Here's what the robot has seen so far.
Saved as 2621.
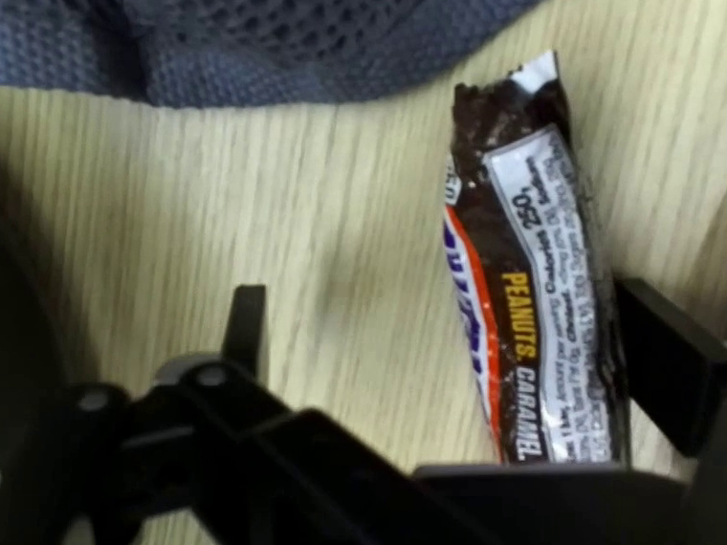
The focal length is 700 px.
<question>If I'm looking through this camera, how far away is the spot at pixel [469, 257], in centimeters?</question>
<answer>15.2</answer>
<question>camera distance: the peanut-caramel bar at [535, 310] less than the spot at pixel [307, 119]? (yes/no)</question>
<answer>Yes</answer>
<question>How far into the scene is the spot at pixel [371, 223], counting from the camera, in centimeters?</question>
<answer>17.7</answer>
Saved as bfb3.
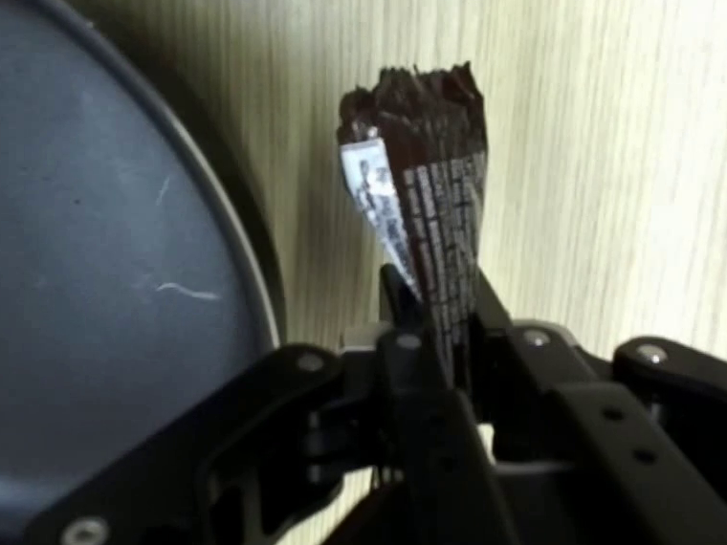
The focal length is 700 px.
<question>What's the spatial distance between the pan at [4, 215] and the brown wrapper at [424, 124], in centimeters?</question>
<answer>20.0</answer>
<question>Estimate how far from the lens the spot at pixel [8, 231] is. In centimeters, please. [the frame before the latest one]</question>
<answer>17.8</answer>
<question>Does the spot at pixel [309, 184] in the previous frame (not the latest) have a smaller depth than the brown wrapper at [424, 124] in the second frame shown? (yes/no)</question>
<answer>No</answer>
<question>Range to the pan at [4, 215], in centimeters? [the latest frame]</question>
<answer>26.4</answer>
